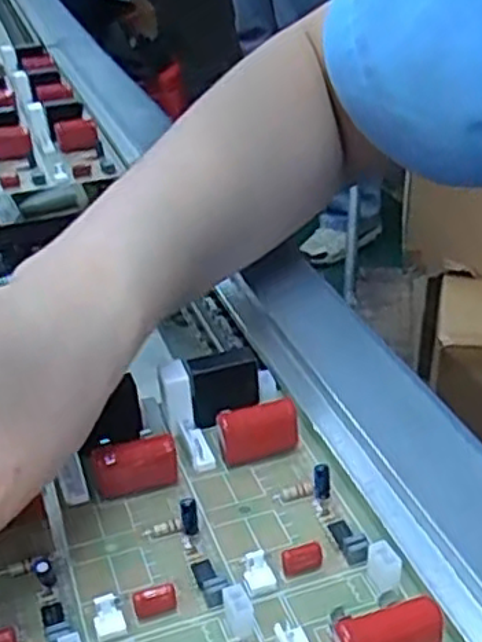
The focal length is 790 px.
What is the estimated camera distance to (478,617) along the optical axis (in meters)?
0.20

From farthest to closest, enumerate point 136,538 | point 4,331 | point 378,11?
point 378,11 > point 136,538 > point 4,331

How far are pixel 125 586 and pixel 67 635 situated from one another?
0.03 m

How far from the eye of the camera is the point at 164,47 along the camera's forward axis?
2113 mm

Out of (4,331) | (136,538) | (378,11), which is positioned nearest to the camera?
(4,331)

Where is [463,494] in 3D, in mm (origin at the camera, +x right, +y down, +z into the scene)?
(68, 53, 236)

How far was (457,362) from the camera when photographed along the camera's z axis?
863 mm

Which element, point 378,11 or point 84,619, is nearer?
point 84,619

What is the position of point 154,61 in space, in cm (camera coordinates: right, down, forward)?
(-21.6, -63.9, 210.3)

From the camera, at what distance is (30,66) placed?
0.70m

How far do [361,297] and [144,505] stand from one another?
4.771 feet

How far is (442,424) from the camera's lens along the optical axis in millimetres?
266

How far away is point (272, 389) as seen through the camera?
294mm

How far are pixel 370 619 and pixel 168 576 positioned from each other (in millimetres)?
67

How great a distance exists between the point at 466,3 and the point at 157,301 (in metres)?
0.14

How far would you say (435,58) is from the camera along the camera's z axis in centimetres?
29.5

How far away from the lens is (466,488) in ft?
0.78

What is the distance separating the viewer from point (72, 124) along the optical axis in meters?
0.57

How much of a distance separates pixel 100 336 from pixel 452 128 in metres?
0.16

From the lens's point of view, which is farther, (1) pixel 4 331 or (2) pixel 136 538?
(2) pixel 136 538

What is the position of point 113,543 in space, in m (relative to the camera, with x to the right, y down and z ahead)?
(-0.040, 0.069, 0.240)
